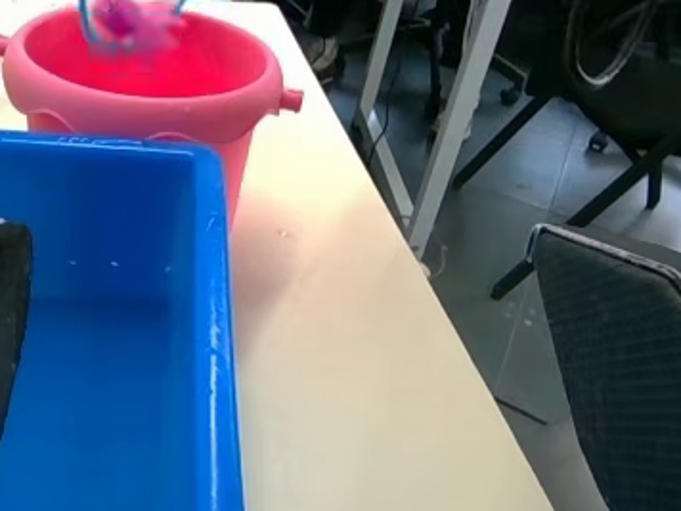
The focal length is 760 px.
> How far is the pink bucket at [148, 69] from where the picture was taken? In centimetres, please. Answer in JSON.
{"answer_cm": 33.1}
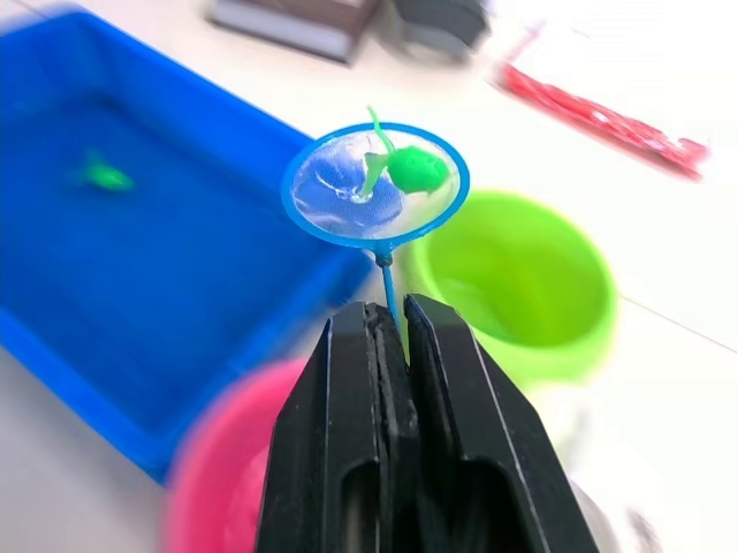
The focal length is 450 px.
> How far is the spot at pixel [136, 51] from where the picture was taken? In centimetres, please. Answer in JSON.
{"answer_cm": 30.2}
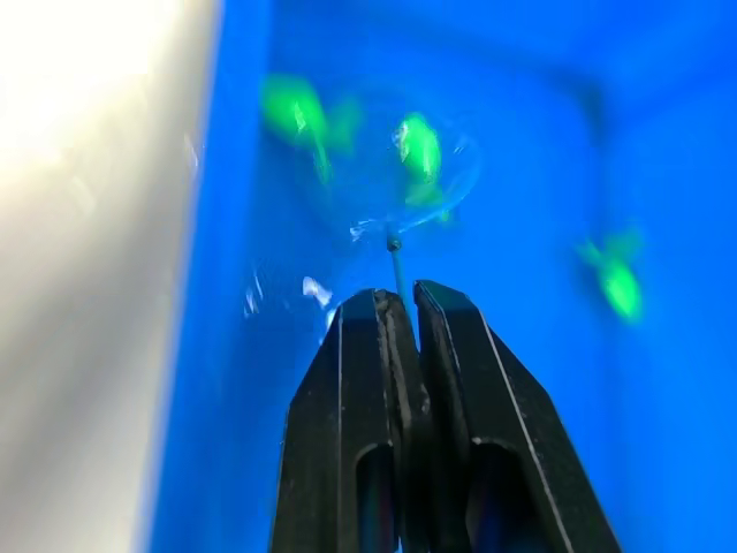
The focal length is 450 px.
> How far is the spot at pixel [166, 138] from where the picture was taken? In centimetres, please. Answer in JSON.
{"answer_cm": 14.9}
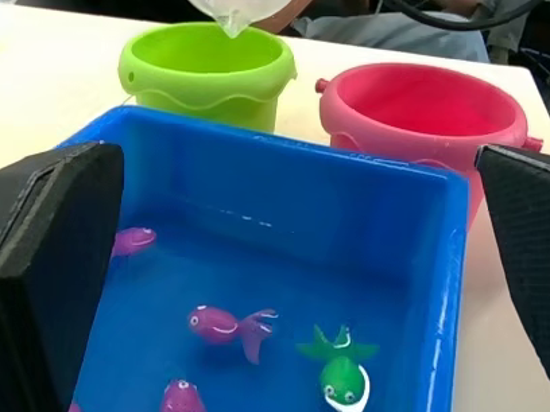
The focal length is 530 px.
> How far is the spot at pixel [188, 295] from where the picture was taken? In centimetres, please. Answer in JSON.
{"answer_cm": 26.5}
